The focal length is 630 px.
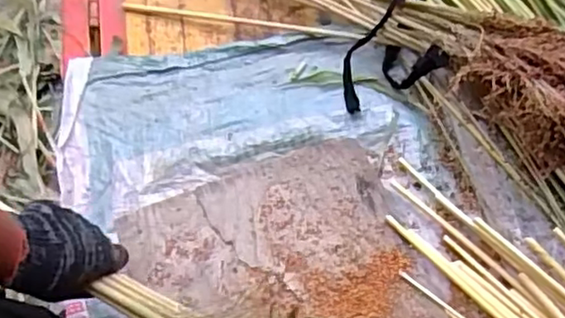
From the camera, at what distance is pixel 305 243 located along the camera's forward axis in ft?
2.348

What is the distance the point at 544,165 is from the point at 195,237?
0.425 metres

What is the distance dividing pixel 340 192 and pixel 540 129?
24.7cm

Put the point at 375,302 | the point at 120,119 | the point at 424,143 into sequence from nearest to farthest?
1. the point at 375,302
2. the point at 424,143
3. the point at 120,119

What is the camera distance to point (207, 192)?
763 mm

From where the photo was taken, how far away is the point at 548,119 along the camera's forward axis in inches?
27.24

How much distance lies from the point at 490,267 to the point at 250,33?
0.466 meters

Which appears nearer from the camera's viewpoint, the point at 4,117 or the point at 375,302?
the point at 375,302

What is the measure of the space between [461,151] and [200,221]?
33.5 cm

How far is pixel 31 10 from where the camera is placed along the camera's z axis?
171.8 centimetres

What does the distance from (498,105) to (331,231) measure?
0.883ft

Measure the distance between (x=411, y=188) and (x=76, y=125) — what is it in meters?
0.454

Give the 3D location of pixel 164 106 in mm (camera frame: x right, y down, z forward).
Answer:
(-155, -70, 882)

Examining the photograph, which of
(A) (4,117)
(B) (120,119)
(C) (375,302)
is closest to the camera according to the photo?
(C) (375,302)

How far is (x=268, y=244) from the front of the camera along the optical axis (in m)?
0.719

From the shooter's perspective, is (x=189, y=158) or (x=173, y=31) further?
(x=173, y=31)

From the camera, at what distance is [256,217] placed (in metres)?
0.738

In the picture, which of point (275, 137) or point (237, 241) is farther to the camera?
point (275, 137)

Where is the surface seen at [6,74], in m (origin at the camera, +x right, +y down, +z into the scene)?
(-0.642, -0.195, 1.603)

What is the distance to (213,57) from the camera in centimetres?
91.2

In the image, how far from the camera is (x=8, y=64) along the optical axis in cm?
166.2

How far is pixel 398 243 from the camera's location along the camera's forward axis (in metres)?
0.701

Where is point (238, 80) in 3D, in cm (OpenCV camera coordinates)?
(-5.7, -10.7, 89.2)
